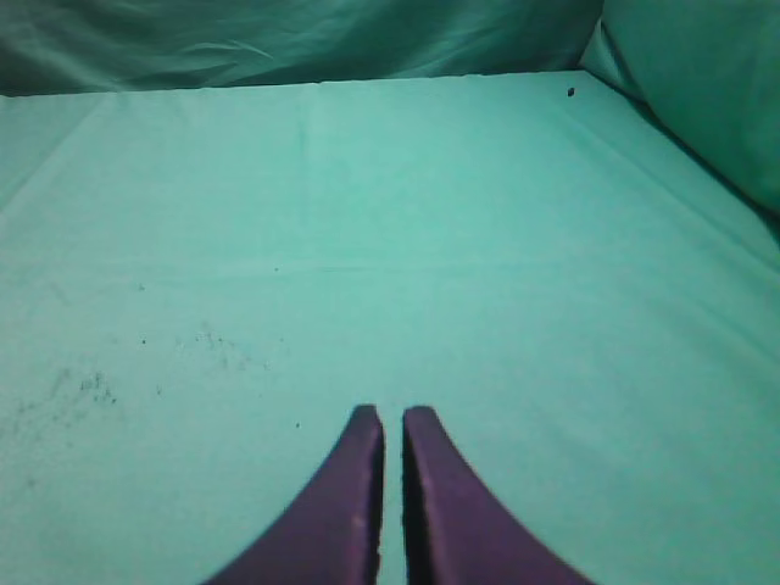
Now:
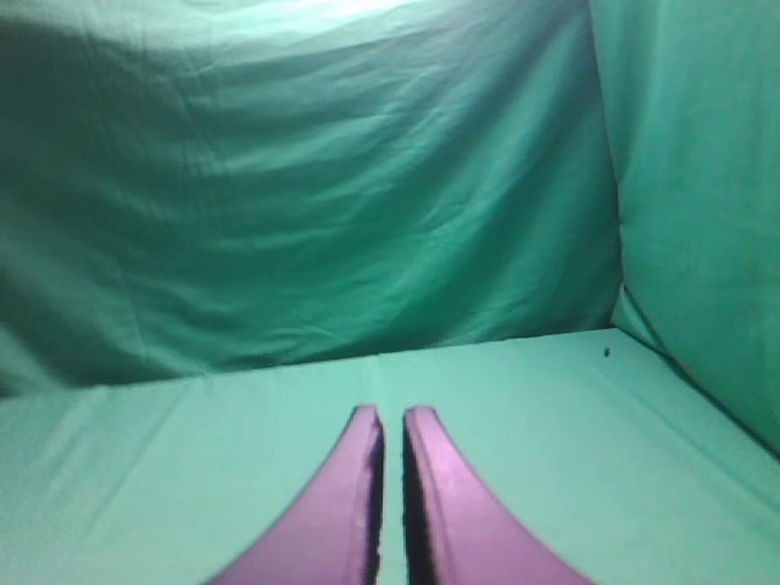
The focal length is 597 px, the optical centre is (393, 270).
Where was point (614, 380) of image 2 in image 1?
[576, 118]
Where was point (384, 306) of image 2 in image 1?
[329, 23]
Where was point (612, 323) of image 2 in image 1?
[581, 65]
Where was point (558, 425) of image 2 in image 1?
[511, 156]
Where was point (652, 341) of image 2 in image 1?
[623, 84]
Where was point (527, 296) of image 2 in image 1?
[494, 25]
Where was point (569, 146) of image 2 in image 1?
out of view
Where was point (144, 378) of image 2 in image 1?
[46, 89]
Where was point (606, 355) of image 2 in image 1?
[570, 95]
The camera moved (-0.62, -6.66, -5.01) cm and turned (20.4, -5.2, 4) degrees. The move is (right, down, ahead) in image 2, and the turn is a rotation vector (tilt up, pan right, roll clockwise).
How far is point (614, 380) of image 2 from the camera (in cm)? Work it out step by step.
In image 1: (576, 118)
Lens distortion: small
With the camera's turn undone = (576, 118) rotated by (-20.4, 5.2, -4) degrees = (627, 318)
Shift in y = 318 - 380 = -62 px
Pixels from centre = 318 - 270 = 48 px
Depth = (focal length × move down - pixels from centre × move ahead) / shift = (597 × (-6.66) - 48 × (-5.01)) / (-62) = (-3976.02 - (-240.48)) / (-62) = -3735.54 / (-62) = 60.3 cm
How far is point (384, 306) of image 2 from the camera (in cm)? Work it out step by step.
In image 1: (329, 23)
Lens distortion: small
With the camera's turn undone = (329, 23) rotated by (-20.4, 5.2, -4) degrees = (378, 252)
Shift in y = 252 - 306 = -54 px
Pixels from centre = 252 - 270 = -18 px
Depth = (focal length × move down - pixels from centre × move ahead) / shift = (597 × (-6.66) - (-18) × (-5.01)) / (-54) = (-3976.02 - 90.18) / (-54) = -4066.2 / (-54) = 75.3 cm
